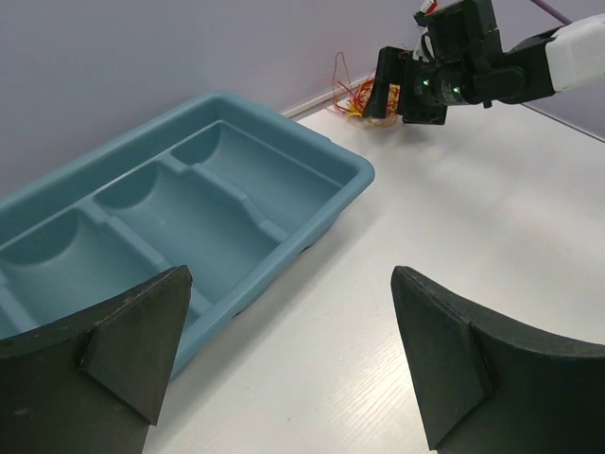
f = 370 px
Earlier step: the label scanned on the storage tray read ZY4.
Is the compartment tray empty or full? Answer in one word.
Empty
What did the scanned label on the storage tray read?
The scanned label read ZY4.
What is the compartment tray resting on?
A white tabletop
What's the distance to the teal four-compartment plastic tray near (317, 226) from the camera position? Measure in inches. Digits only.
15.3
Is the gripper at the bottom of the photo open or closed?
The gripper is open.
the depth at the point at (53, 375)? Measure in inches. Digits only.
2.8
